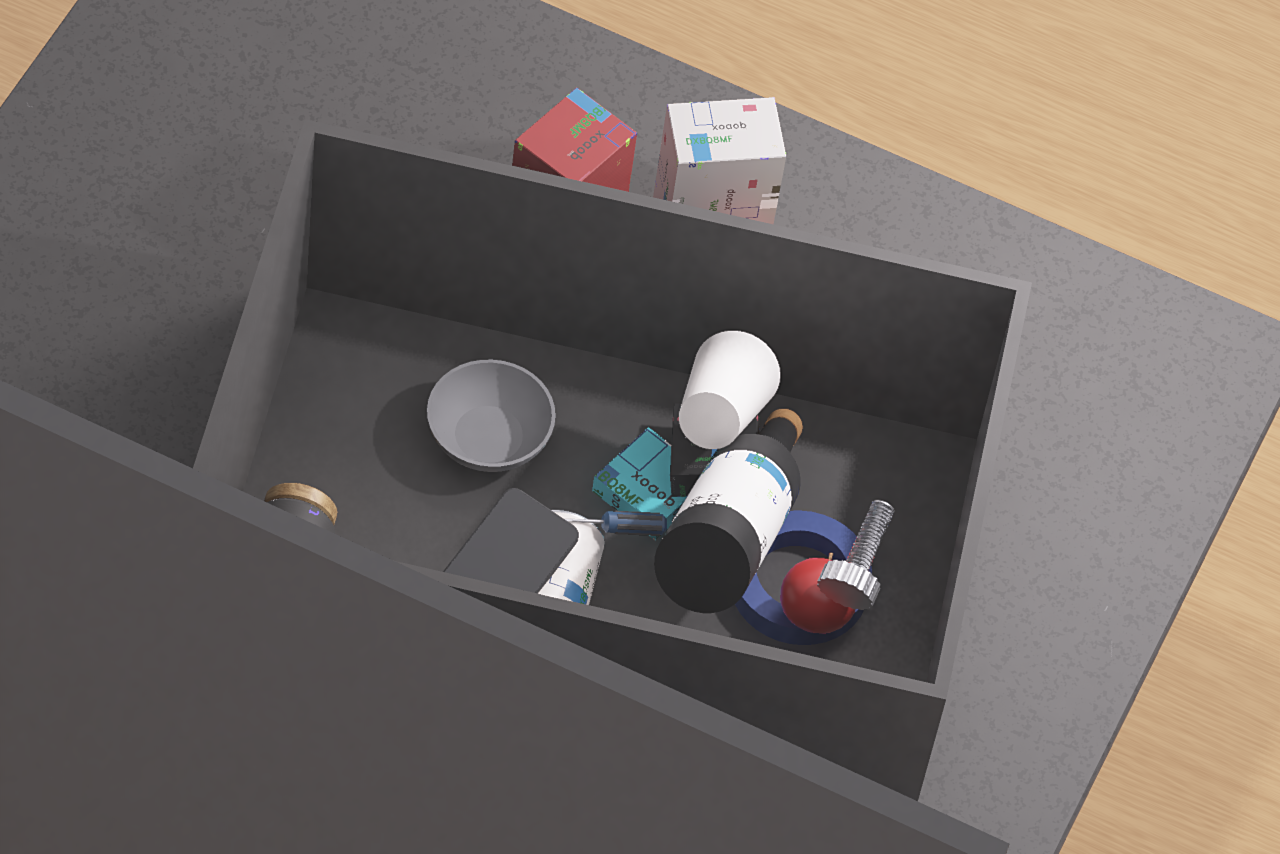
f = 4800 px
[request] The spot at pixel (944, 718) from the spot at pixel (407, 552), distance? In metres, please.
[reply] 0.46
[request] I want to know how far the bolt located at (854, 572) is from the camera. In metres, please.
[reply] 3.79
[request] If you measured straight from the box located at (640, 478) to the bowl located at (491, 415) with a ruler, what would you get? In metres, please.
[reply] 0.14
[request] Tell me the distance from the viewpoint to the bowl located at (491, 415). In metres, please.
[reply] 3.98
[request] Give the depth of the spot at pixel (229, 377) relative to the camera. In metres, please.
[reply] 3.73
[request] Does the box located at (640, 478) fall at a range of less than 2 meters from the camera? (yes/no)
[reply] No
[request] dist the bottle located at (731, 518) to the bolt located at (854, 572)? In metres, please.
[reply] 0.14
